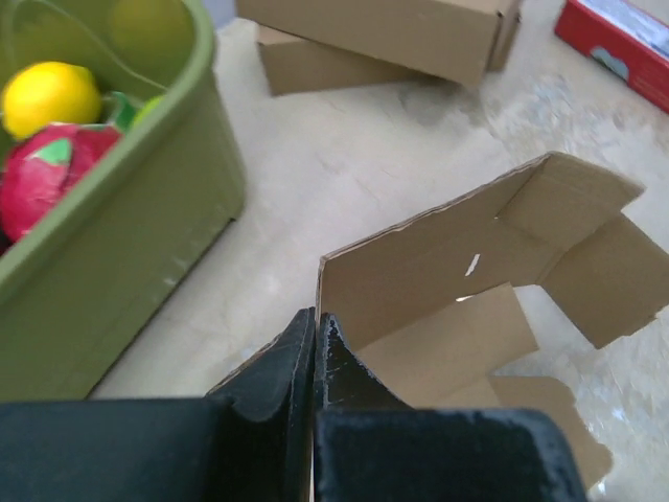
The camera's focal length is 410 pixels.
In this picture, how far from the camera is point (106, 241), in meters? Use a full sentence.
Looking through the camera, point (106, 241) is about 0.237 m away.
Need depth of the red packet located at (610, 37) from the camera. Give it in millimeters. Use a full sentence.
The range from the camera to the red packet located at (610, 37) is 408 mm.
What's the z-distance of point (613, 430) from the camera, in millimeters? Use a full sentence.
The distance between the lens and point (613, 430) is 288 mm.
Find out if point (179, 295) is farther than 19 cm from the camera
yes
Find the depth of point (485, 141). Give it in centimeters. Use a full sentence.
The camera is separated from point (485, 141) by 40.4 cm.
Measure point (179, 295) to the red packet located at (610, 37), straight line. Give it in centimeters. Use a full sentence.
In the real scene, point (179, 295) and the red packet located at (610, 37) are separated by 49.0 cm, point to point.
